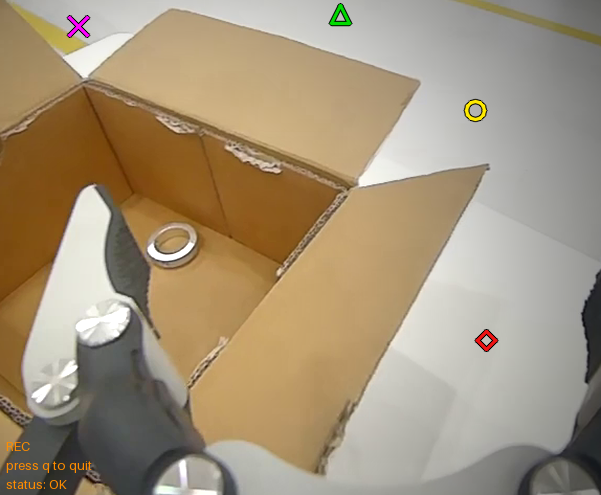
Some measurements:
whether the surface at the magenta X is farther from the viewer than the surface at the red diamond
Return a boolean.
True

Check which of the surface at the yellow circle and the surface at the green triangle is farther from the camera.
The surface at the green triangle

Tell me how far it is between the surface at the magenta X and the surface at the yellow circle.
1.7 m

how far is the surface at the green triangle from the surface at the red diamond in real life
2.0 m

